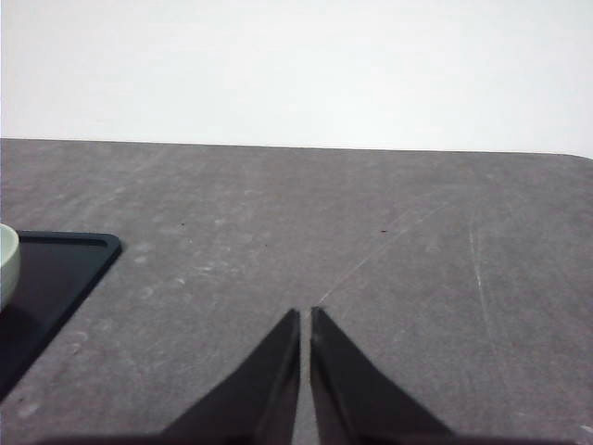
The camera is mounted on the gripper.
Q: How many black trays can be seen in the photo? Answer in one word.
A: One
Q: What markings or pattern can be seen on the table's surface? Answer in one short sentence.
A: The surface is mottled grey with a few thin, pale lines like scratches.
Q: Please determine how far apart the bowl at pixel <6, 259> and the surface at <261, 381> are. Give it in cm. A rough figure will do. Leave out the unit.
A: 29
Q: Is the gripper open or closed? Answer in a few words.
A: Closed or nearly closed
